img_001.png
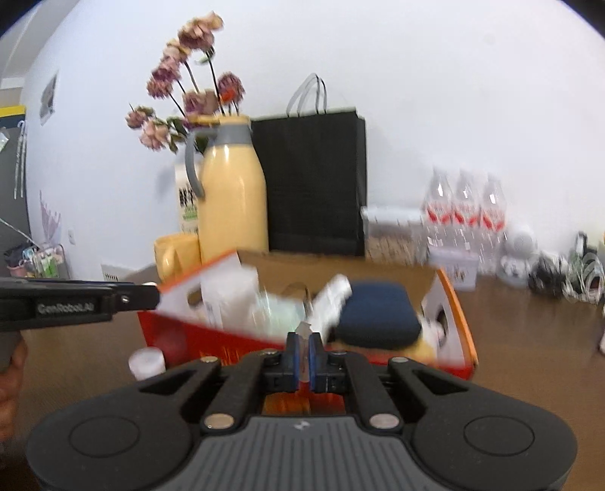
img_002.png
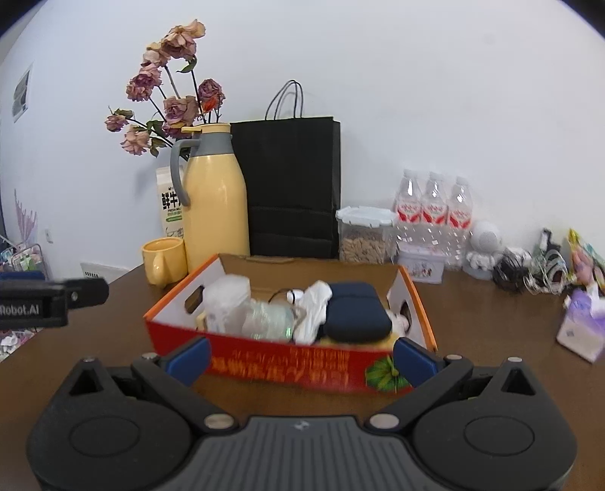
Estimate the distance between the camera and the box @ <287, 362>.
27.6 cm

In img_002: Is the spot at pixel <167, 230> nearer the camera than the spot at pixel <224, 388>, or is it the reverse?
The spot at pixel <224, 388>

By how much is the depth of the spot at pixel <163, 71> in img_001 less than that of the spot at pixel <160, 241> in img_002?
15.6 cm

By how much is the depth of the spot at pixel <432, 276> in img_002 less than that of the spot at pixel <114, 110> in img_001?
28.4 cm

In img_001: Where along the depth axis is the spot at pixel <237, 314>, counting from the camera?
28.8 cm

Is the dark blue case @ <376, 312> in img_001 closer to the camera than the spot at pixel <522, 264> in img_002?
Yes

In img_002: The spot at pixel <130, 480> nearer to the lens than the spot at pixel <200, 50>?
Yes

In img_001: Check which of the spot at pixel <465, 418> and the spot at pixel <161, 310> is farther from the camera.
The spot at pixel <161, 310>

